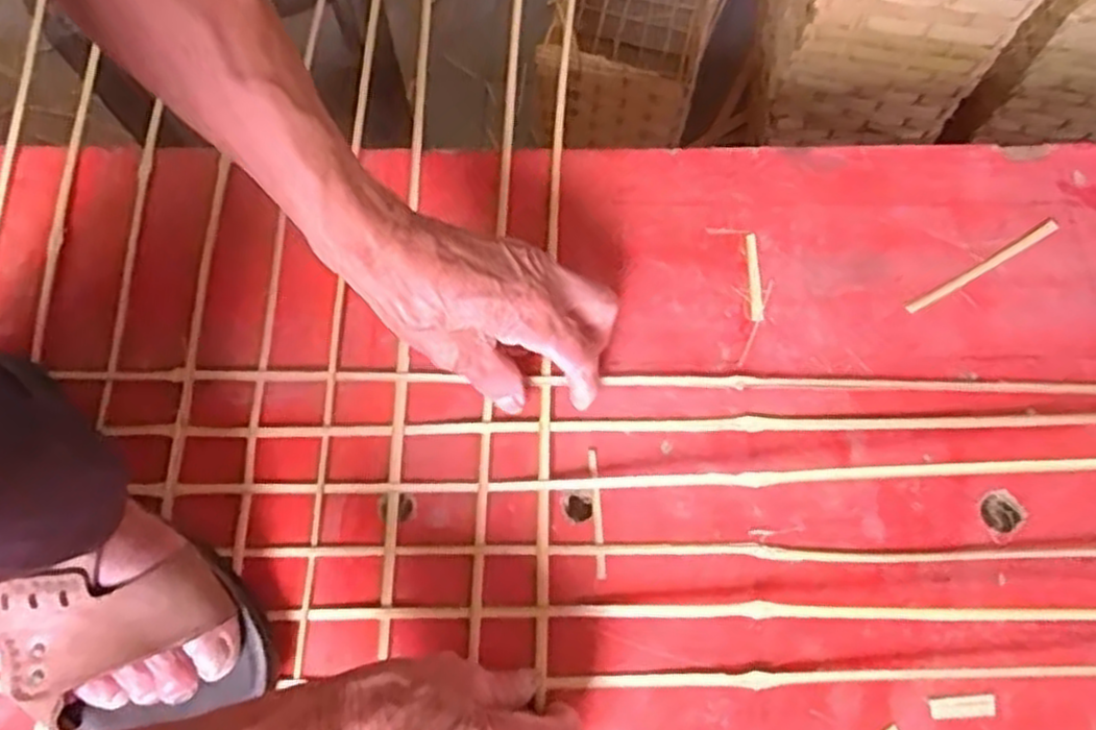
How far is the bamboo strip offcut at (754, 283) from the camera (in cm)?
48.1
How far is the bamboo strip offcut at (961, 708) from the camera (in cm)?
40.1
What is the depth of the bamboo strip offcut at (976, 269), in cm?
47.6
